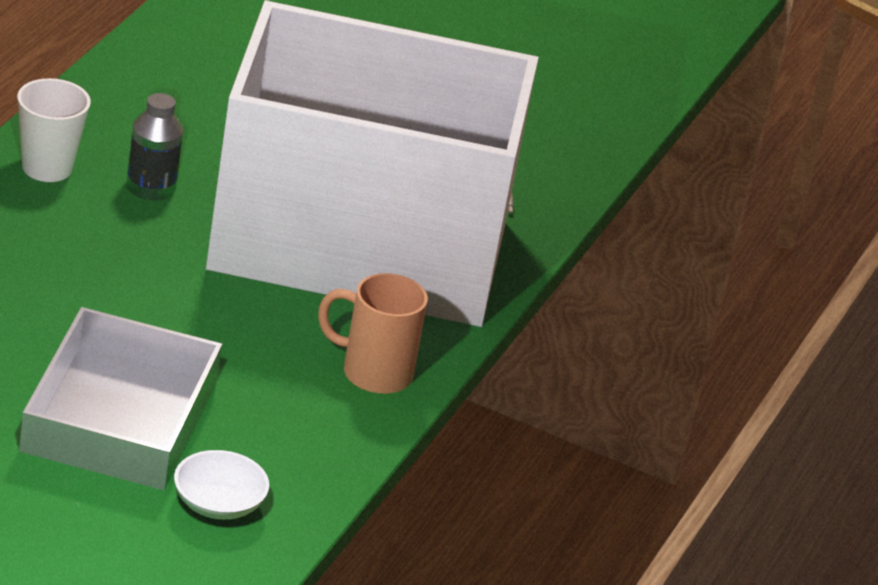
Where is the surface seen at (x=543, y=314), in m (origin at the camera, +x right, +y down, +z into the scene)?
(0.144, 0.031, 4.730)

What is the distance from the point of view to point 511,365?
15.742 feet

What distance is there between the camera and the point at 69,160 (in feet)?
12.247

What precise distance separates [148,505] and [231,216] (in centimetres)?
40.6

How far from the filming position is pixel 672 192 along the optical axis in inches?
178.59

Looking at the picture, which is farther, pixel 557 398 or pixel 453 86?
pixel 557 398

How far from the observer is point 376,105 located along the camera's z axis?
3733mm

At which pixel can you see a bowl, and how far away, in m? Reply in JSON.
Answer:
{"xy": [220, 483], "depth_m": 3.368}

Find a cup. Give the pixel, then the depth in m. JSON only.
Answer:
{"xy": [51, 127], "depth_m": 3.687}

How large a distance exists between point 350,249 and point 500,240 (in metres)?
0.197

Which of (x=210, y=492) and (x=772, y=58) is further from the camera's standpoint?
(x=772, y=58)

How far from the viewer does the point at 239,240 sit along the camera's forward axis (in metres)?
3.628

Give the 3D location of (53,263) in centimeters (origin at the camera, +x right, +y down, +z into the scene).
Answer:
(-40.7, -3.0, 362.3)

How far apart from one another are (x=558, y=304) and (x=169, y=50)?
91.5 cm

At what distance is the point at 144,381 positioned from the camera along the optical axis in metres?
3.481

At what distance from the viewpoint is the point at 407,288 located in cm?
353.0

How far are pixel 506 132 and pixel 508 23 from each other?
44.7cm

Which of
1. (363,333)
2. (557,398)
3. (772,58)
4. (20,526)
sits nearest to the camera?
(20,526)

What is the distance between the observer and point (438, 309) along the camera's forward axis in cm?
364.2
